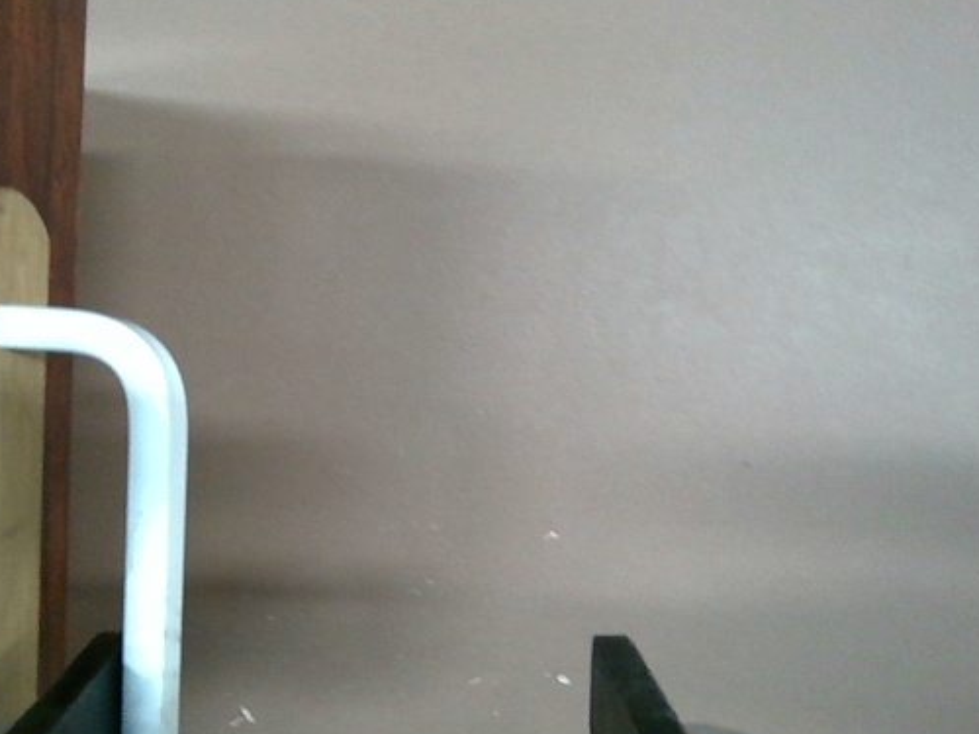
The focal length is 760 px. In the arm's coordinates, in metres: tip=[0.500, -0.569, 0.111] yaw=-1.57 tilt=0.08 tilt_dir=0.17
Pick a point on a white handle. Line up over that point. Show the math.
White handle: pixel (141, 361)
Going straight down, the gripper lands at: (393, 551)
Error right in the picture ~ -0.036 m
Error up in the picture ~ 0.068 m
Picture right, in the arm's axes = (cos(yaw), sin(yaw)) = (cos(-1.57), sin(-1.57)) = (0.001, -1.000)
Picture up, in the arm's axes = (-sin(yaw), cos(yaw)) = (1.000, 0.001)
Move = error right * picture right + error up * picture up = -0.036 * (0.001, -1.000) + 0.068 * (1.000, 0.001) = (0.068, 0.036) m
Goal = tip + move = (0.500, -0.569) + (0.068, 0.036) = (0.568, -0.533) m
Distance to move = sqrt(0.068**2 + 0.036**2) = 0.077 m
Lined up to begin with (within 0.02 m)? 0.077 >= 0.02, so no
